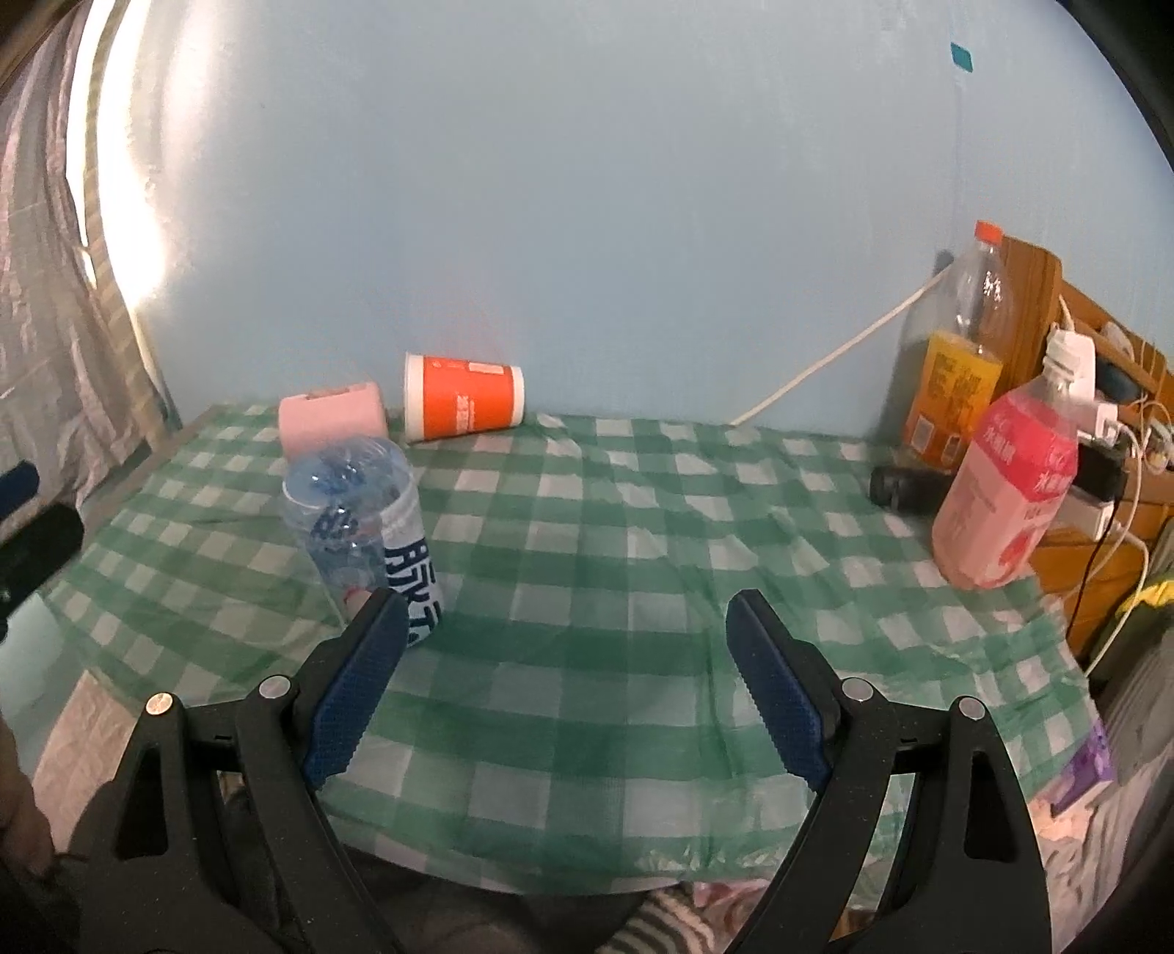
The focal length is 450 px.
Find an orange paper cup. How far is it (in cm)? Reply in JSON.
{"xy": [450, 395], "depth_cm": 39.2}
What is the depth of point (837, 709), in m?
0.064
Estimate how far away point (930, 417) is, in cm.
33.7
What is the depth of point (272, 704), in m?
0.062
